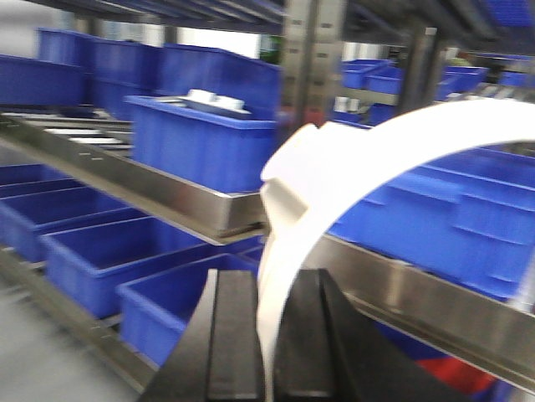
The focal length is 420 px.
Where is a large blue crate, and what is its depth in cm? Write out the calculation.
Location: (30, 81)
Opposite edges: (41, 104), (42, 61)
Apparent size = √((42 − 41)² + (104 − 61)²) = 43 px
Physical size ≈ 17.8 cm
Distance from the camera = focal length × physical size ÷ apparent size = 420 × 17.8 ÷ 43 = 173.9 cm
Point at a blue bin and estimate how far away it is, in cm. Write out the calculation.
Location: (159, 305)
Opposite edges: (124, 341), (208, 259)
Apparent size = √((208 − 124)² + (341 − 259)²) = 117 px
Physical size ≈ 40.3 cm
Distance from the camera = focal length × physical size ÷ apparent size = 420 × 40.3 ÷ 117 = 144.7 cm
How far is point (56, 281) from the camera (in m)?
1.55
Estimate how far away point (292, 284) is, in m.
0.11
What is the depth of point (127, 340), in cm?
124.4
